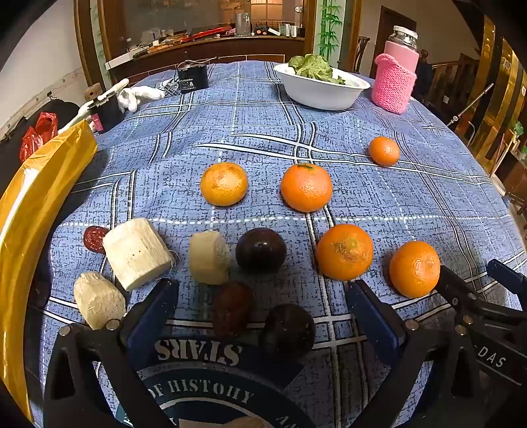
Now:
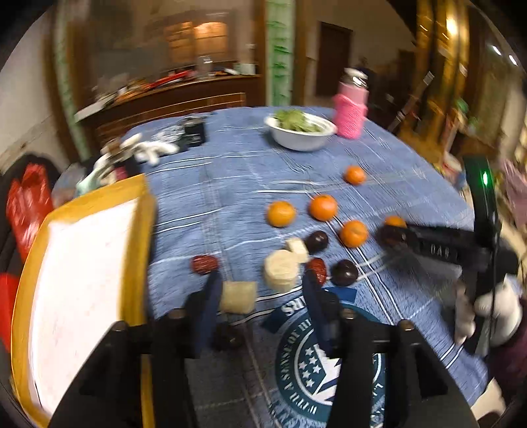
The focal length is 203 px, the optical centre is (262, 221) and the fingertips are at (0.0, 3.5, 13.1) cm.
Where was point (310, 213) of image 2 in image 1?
[281, 191]
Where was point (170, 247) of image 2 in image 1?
[77, 208]
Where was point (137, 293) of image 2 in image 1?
[21, 257]
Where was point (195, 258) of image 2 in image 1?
[92, 229]
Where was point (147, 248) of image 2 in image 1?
[56, 207]
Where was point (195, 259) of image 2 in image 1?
[92, 230]
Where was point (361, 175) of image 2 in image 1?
[394, 153]
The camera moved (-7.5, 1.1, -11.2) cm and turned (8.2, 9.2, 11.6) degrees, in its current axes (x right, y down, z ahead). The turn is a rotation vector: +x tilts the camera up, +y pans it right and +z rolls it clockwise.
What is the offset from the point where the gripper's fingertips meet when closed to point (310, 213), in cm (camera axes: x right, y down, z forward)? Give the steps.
In image 1: (281, 191)
Lens distortion: small
With the camera's turn undone = (281, 191) rotated by (-8.2, -9.2, -11.6) degrees = (245, 220)
Disparity in x = 245 − 310 = -65 px
Pixels from centre = 245 − 262 = -17 px
Depth = (focal length × move right − pixels from centre × move ahead) ÷ disparity = (203 × (-7.5) − (-17) × (-11.2)) ÷ (-65) = (-1522.5 − 190.4) ÷ (-65) = -1712.9 ÷ (-65) = 26.4 cm
Right of the camera ≈ 6.4 cm
Down from the camera ≈ -1.1 cm
Offset = (right, down, depth) − fingertips = (6.4, -1.1, 26.4) − (0.0, 3.5, 13.1) = (6.4, -4.6, 13.3) cm
Would the fingertips close on that exact spot? no
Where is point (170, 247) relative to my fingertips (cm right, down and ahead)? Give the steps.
In image 1: (77, 208)
Lens distortion: too large to triangulate
Estimated depth ≈ 21.0 cm
Right of the camera ≈ -10.4 cm
Down from the camera ≈ 2.9 cm
Offset = (right, down, depth) − fingertips = (-10.4, 2.9, 21.0) − (0.0, 3.5, 13.1) = (-10.4, -0.6, 7.9) cm
Would the fingertips close on that exact spot? no
